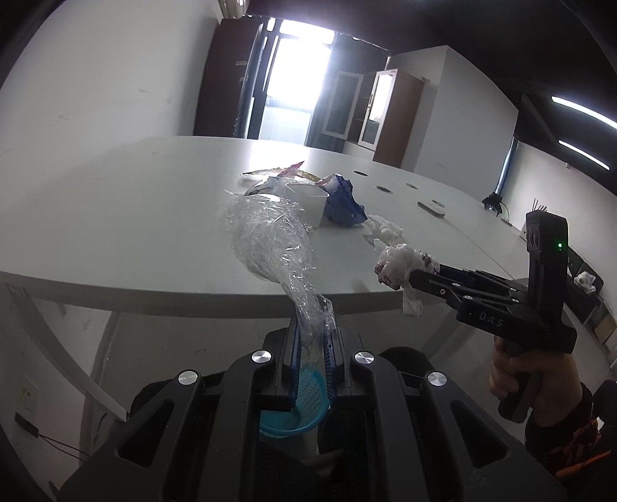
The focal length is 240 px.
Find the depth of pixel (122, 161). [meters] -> 0.51 meters
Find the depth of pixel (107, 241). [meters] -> 0.23 meters
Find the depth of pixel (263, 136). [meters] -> 2.90 meters
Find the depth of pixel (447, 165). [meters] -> 2.50 meters
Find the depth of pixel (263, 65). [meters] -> 1.81 meters
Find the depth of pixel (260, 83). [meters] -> 1.93 meters
